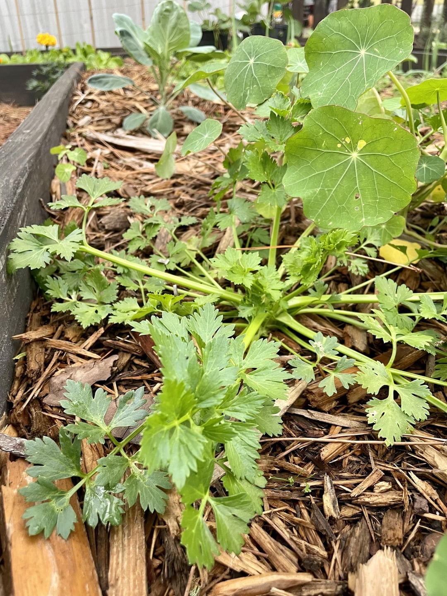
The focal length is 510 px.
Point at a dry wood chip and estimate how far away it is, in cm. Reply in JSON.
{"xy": [78, 375], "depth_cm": 35.6}
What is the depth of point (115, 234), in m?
0.490
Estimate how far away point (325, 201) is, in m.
0.361
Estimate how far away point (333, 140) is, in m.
0.352
